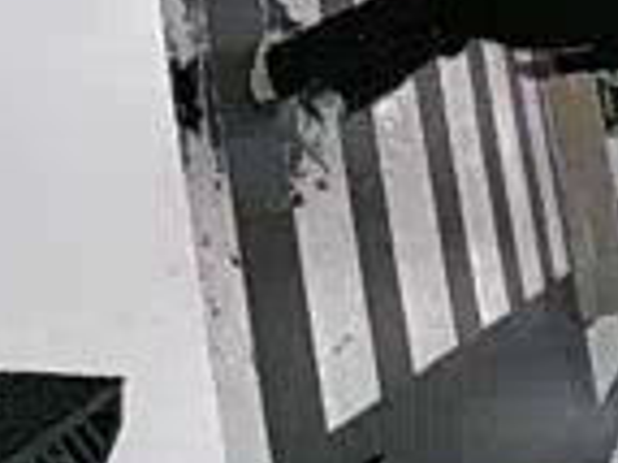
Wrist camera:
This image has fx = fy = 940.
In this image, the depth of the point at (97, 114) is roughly 25 in.
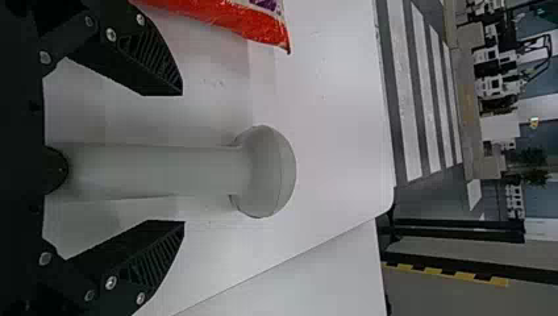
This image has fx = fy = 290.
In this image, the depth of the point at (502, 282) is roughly 68 in.
